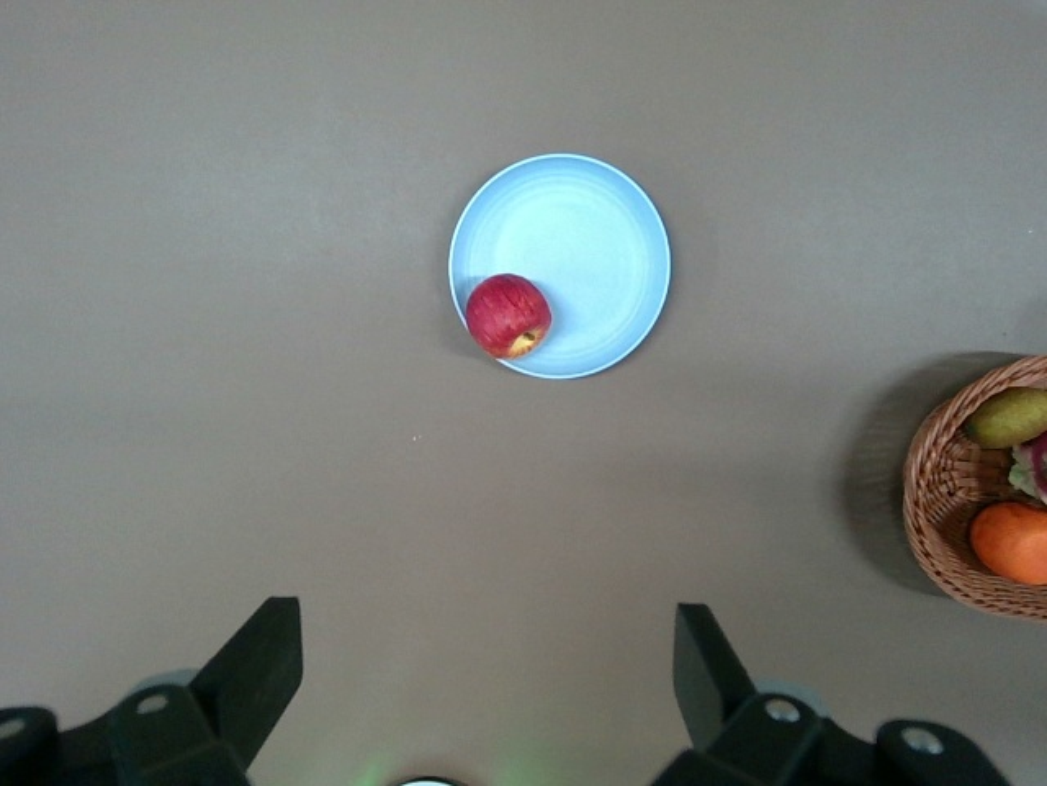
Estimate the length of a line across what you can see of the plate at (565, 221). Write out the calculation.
Physical span ~ 20.0 cm
Opposite edges: (559, 154), (559, 377)
Apparent span = 377 - 154 = 223 px
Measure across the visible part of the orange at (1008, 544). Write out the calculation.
Physical span ~ 6.5 cm
Opposite edges: (1008, 503), (1008, 577)
Apparent span = 577 - 503 = 74 px
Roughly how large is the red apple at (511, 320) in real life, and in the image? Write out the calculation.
Physical span ~ 7.0 cm
Opposite edges: (477, 286), (535, 344)
Apparent span = sqrt((535 - 477)**2 + (344 - 286)**2) = 82 px
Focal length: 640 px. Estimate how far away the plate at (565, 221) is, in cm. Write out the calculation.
Depth = focal length * physical span / apparent span = 640 * 20.0 / 223 = 57.4 cm
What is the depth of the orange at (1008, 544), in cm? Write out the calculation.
Depth = focal length * physical span / apparent span = 640 * 6.5 / 74 = 56.2 cm
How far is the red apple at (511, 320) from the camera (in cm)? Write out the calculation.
Depth = focal length * physical span / apparent span = 640 * 7.0 / 82 = 54.6 cm
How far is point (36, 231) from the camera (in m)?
0.607
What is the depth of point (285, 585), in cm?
66.6
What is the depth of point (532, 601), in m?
0.659
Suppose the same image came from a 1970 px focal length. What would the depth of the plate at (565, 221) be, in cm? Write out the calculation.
Depth = focal length * physical span / apparent span = 1970 * 20.0 / 223 = 176.7 cm
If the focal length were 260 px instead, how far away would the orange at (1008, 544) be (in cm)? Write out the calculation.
Depth = focal length * physical span / apparent span = 260 * 6.5 / 74 = 22.8 cm
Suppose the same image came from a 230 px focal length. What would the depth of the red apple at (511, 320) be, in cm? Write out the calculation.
Depth = focal length * physical span / apparent span = 230 * 7.0 / 82 = 19.6 cm
